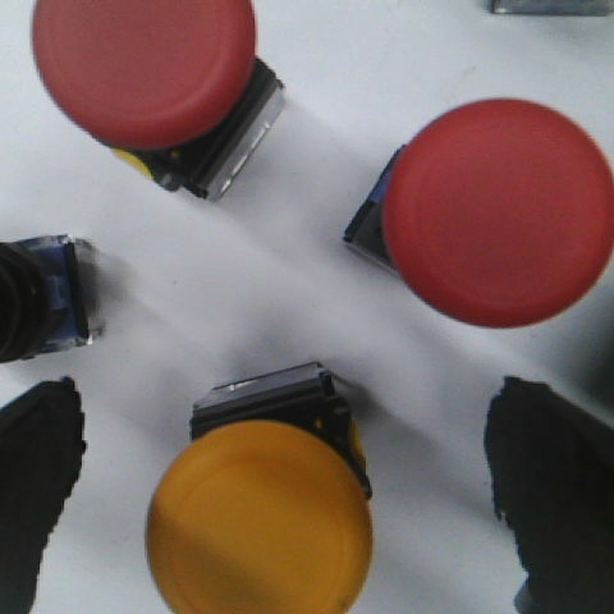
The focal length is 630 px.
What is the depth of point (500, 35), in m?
0.176
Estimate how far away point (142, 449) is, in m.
0.181
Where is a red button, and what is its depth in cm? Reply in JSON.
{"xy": [500, 207], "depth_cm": 10.3}
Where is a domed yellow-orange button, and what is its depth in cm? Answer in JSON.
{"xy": [259, 525], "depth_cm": 10.4}
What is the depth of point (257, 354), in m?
0.179
